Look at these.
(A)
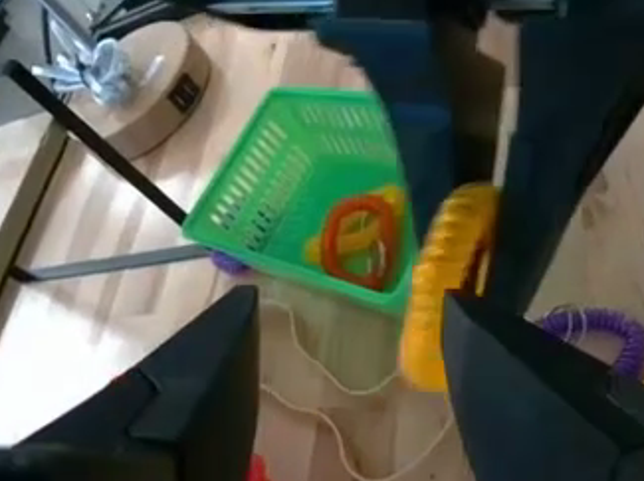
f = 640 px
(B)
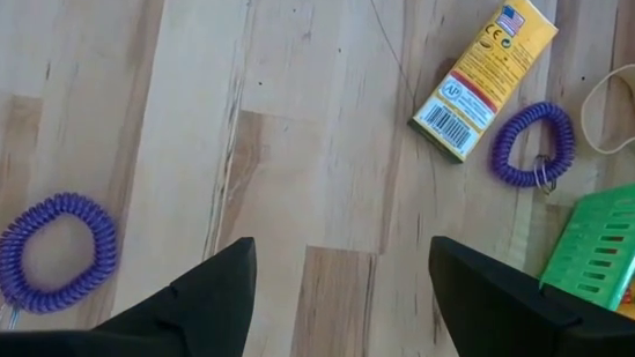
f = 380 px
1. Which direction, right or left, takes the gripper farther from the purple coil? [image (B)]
Right
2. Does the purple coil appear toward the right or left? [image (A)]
Right
